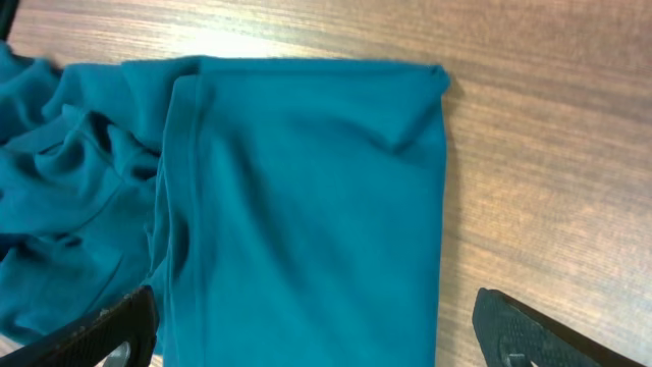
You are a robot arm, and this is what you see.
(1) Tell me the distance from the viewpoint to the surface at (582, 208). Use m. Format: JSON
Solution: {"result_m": 0.194}
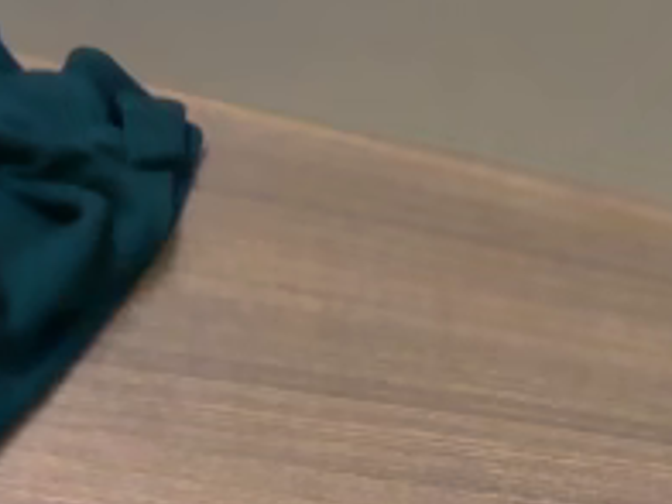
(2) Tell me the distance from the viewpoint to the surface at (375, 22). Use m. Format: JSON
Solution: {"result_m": 0.593}
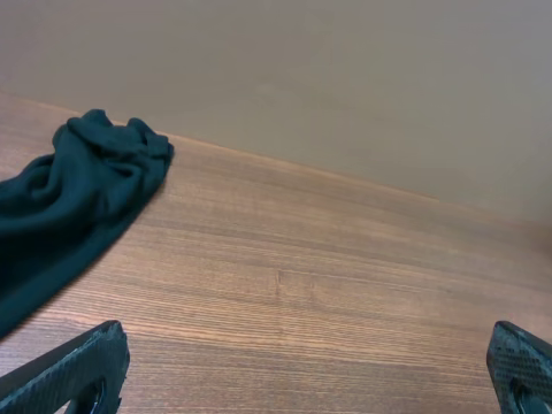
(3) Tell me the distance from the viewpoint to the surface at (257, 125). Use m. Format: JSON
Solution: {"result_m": 0.598}
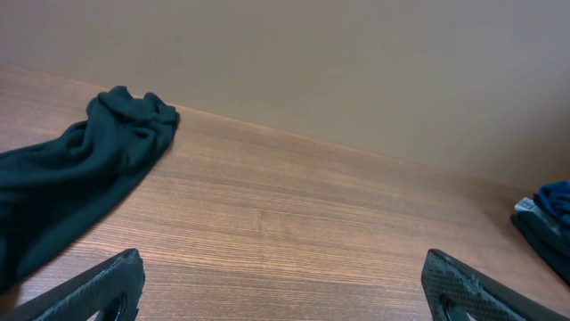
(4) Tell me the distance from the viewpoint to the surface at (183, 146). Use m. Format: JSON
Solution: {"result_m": 0.464}
